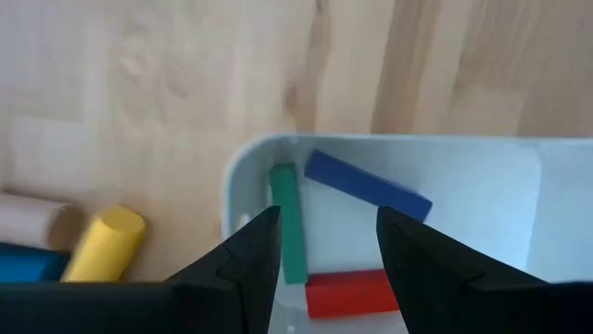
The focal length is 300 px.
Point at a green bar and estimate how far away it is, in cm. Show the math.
Location: (289, 223)
Edges: (281, 164), (298, 283)
Size in pixels = √((298 − 281)² + (283 − 164)²) = 120 px
Physical size ≈ 8.0 cm
Depth = focal length × physical size / size in pixels = 300 × 8.0 / 120 = 20.0 cm
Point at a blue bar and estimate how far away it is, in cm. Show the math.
Location: (366, 186)
Edges: (307, 161), (429, 211)
Size in pixels = √((429 − 307)² + (211 − 161)²) = 132 px
Physical size ≈ 8.6 cm
Depth = focal length × physical size / size in pixels = 300 × 8.6 / 132 = 19.5 cm
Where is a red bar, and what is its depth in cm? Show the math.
Location: (347, 292)
Edges: (349, 272), (353, 315)
Size in pixels = √((353 − 349)² + (315 − 272)²) = 43 px
Physical size ≈ 2.8 cm
Depth = focal length × physical size / size in pixels = 300 × 2.8 / 43 = 19.5 cm
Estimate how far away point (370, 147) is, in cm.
19.5
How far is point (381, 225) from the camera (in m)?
0.10
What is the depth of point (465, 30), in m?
0.18
